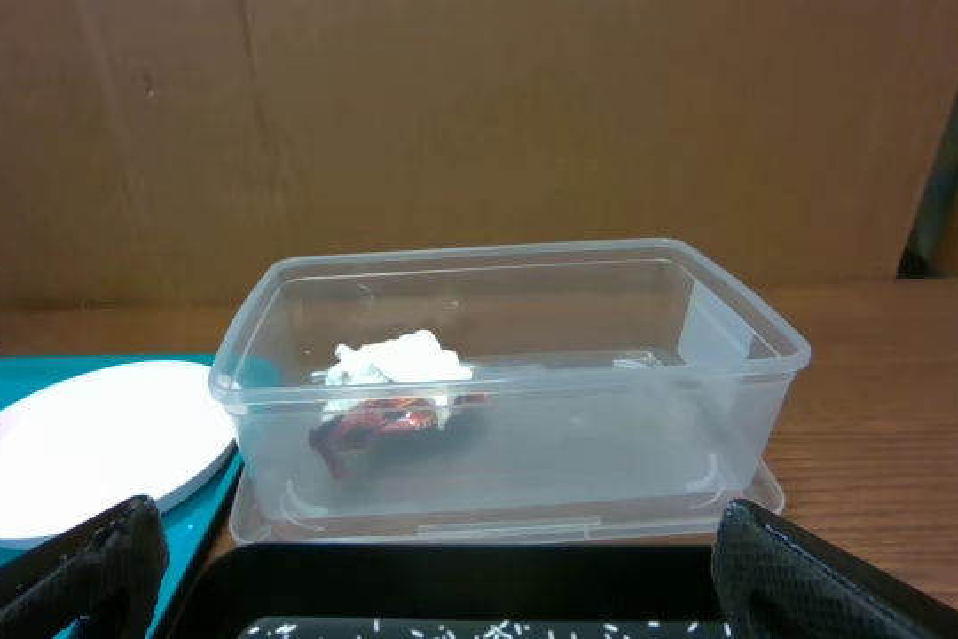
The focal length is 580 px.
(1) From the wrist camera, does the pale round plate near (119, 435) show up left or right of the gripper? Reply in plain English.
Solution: Horizontally, the pale round plate near (119, 435) is offset from the gripper to the left.
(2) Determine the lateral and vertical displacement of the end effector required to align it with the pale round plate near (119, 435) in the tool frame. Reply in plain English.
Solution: In the end effector's frame, pointing the fingers straight at the pale round plate near (119, 435) calls for a shift of 0.229 m left and 0.177 m down.
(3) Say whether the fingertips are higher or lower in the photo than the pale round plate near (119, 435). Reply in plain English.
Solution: The fingertips are lower in the photo.
